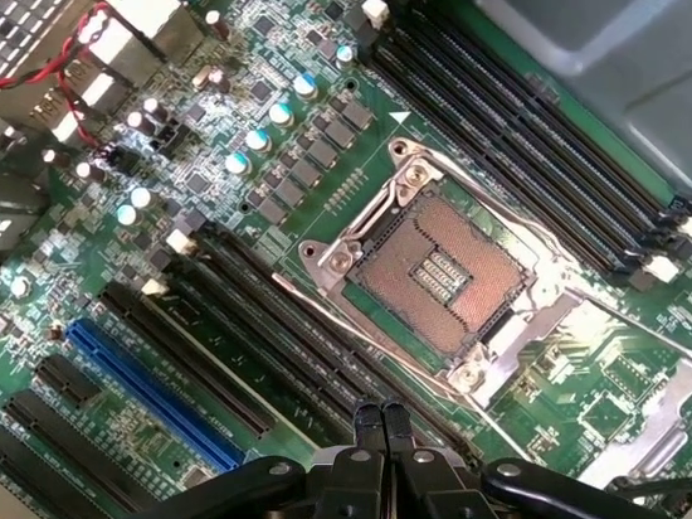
(1) Please estimate how far pixel [379, 221] lies from the CPU socket at [434, 273]. Tell me briefly.
Solution: Straight-line distance, pixel [379, 221] to the CPU socket at [434, 273]: 3.1 cm.
(2) Please estimate how far pixel [365, 160] lies from pixel [468, 289]. Tell me briefly.
Solution: Straight-line distance, pixel [365, 160] to pixel [468, 289]: 6.7 cm.
(3) Please estimate how far pixel [688, 39] lies from pixel [290, 216]. Tell me briefly.
Solution: Straight-line distance, pixel [688, 39] to pixel [290, 216]: 14.3 cm.
(4) Please estimate how far pixel [440, 360] lies from pixel [130, 52]. Tell me briefly.
Solution: Straight-line distance, pixel [440, 360] to pixel [130, 52]: 16.8 cm.
